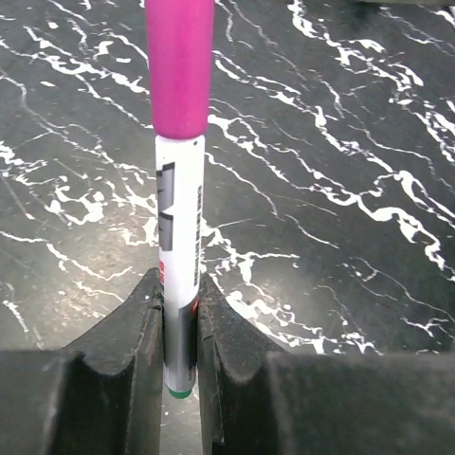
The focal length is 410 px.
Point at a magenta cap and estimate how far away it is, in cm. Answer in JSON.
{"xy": [178, 18], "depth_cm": 6.5}
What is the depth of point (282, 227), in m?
0.347
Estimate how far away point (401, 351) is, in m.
0.338
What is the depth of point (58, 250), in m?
0.306
